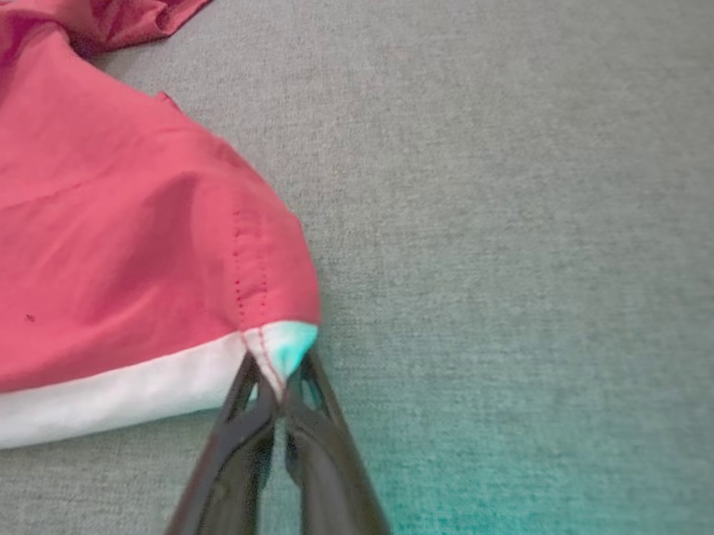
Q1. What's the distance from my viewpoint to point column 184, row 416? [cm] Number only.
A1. 10.7

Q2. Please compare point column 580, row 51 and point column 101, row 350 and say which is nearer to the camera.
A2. point column 101, row 350

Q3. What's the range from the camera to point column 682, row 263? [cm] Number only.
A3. 13.0

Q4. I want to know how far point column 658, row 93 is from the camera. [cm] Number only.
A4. 17.1

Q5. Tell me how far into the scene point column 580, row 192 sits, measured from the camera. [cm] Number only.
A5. 14.4

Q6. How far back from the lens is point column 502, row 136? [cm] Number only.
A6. 16.0

